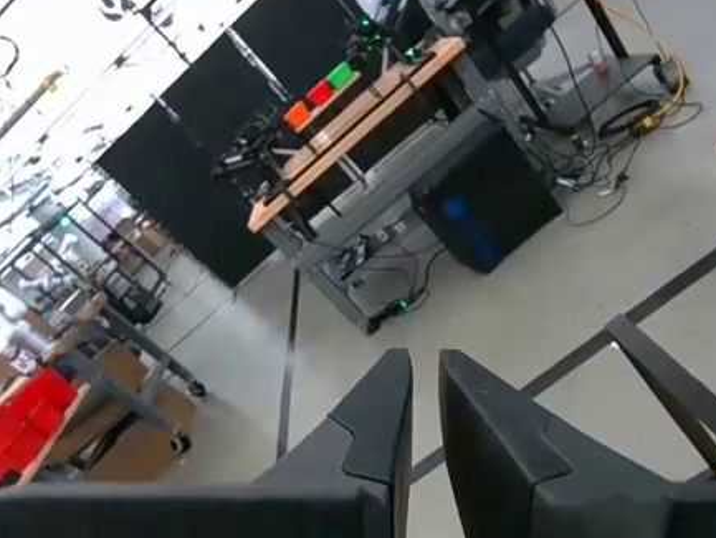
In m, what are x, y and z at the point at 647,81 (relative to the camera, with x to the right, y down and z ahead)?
(1.366, -0.881, 2.496)

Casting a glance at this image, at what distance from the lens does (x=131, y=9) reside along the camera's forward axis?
3606 millimetres

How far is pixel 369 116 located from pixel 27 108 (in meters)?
2.798

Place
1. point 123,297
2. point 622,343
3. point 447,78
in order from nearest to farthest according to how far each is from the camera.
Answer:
point 622,343 < point 447,78 < point 123,297

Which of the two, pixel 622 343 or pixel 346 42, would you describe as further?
pixel 346 42

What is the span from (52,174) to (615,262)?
3834 millimetres

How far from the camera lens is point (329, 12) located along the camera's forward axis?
3332 mm

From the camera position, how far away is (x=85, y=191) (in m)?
4.057

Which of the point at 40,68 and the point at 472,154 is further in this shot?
the point at 40,68

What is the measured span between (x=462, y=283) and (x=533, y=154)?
645 millimetres

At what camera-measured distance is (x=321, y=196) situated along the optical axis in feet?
9.970

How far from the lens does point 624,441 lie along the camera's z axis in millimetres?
1313

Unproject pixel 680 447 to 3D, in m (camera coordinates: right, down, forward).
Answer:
(0.750, 0.415, 1.203)

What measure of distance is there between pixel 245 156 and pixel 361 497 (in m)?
2.918

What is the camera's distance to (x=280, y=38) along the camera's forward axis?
3.407 m

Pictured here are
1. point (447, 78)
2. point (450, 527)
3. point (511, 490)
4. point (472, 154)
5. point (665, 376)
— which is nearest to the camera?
point (511, 490)

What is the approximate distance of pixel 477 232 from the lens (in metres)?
2.293

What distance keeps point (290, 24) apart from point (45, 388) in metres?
2.499

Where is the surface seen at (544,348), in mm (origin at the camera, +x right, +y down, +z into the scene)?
(622, 264, 1755)

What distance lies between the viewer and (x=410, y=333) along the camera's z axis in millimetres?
2405

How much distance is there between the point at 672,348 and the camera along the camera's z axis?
4.654 feet

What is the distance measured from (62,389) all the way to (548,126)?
2.831 m

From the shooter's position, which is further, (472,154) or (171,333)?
(171,333)
